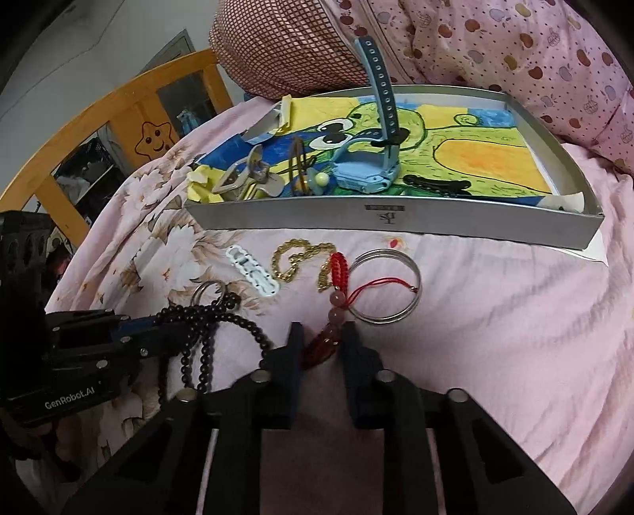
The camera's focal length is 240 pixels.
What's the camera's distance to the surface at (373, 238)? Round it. 15 cm
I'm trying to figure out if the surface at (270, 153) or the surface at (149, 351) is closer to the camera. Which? the surface at (149, 351)
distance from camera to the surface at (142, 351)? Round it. 11 cm
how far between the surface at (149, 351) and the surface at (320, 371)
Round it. 10 cm
